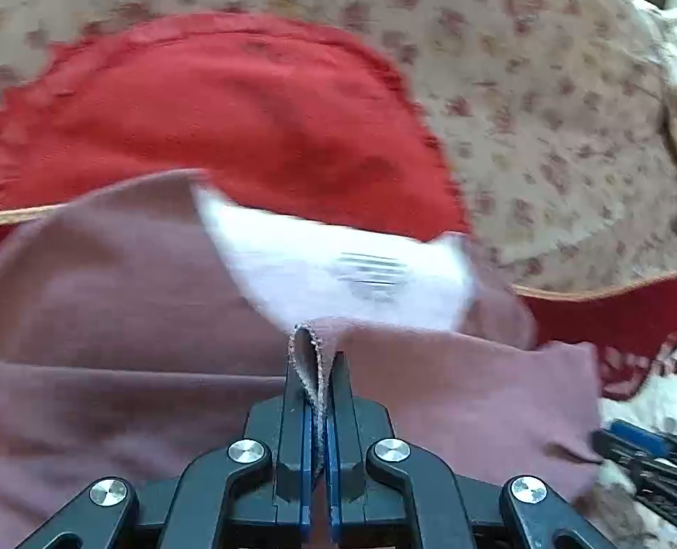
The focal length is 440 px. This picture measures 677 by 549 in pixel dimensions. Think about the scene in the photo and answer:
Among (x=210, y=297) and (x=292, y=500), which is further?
(x=210, y=297)

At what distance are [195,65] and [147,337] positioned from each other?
156mm

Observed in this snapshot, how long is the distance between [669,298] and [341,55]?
0.578m

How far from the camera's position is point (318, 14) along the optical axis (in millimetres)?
343

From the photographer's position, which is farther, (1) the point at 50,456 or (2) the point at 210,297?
(2) the point at 210,297

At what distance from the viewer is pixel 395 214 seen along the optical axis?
286 millimetres

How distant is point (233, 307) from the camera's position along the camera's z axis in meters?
0.202

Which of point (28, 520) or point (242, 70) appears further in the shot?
point (242, 70)

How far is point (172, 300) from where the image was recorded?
19.0cm

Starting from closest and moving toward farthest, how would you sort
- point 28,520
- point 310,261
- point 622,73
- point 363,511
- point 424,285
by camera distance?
point 363,511
point 28,520
point 310,261
point 424,285
point 622,73

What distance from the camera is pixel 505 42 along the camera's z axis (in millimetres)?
425

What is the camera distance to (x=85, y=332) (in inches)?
6.72

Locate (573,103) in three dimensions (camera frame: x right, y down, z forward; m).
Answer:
(0.323, -0.229, 0.507)

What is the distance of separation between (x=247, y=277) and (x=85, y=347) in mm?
84

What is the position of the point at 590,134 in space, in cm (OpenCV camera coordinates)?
(37.6, -20.4, 55.4)

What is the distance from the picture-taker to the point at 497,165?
0.463 m

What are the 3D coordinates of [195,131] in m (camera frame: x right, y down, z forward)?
(-0.076, -0.077, 0.219)

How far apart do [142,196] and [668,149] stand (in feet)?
2.819

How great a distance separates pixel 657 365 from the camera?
0.470 meters

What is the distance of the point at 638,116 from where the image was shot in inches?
22.30

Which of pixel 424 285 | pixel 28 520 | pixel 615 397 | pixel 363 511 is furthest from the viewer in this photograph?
pixel 615 397

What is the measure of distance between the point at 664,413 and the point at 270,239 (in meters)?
0.536

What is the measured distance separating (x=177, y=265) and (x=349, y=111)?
149mm
